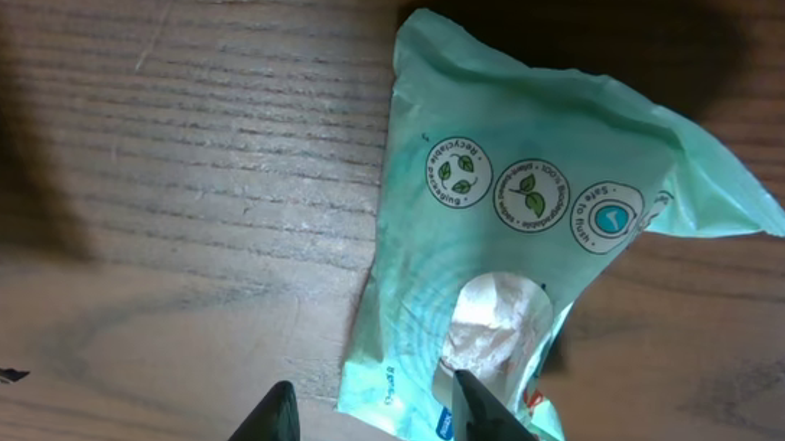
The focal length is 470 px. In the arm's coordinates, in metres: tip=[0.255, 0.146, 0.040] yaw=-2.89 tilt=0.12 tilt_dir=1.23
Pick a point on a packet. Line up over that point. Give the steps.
Packet: pixel (543, 166)
Where the gripper would land: (369, 308)
Error right in the picture ≈ 0.035 m
Error up in the picture ≈ 0.044 m
Picture right, in the arm's axes = (cos(yaw), sin(yaw)) = (cos(-2.89), sin(-2.89)) = (-0.969, -0.249)
Picture up, in the arm's axes = (-sin(yaw), cos(yaw)) = (0.249, -0.969)
Move = error right * picture right + error up * picture up = 0.035 * (-0.969, -0.249) + 0.044 * (0.249, -0.969) = (-0.023, -0.051) m
Goal = tip + move = (0.255, 0.146) + (-0.023, -0.051) = (0.232, 0.095) m
Distance to move = sqrt((-0.023)^2 + (-0.051)^2) = 0.056 m
Lined up before the move (within 0.02 m)? 0.056 >= 0.02, so no
